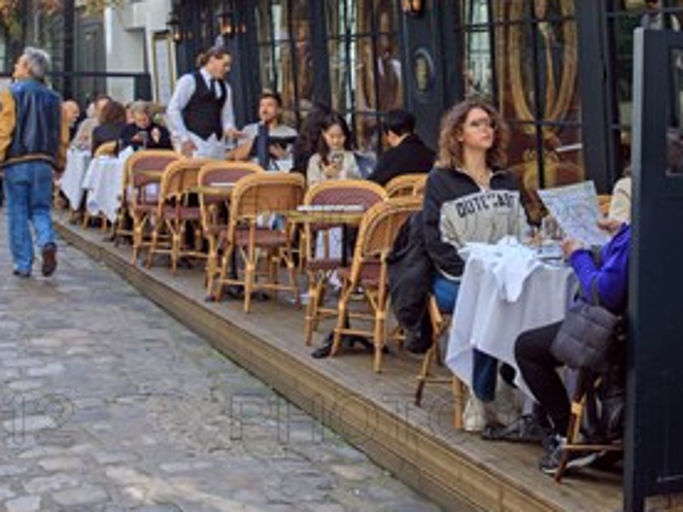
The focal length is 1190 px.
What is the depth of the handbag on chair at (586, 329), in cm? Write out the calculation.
Opposite edges: (597, 300), (567, 368)
Actual span ≈ 24.5 cm
Apparent span = √((597 - 567)² + (368 - 300)²) = 74 px
Depth = focal length · actual span / apparent span = 1190 · 24.5 / 74 = 394.0 cm
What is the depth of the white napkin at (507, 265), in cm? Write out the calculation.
Opposite edges: (467, 246), (521, 294)
Actual span ≈ 27.8 cm
Apparent span = √((521 - 467)² + (294 - 246)²) = 72 px
Depth = focal length · actual span / apparent span = 1190 · 27.8 / 72 = 459.5 cm
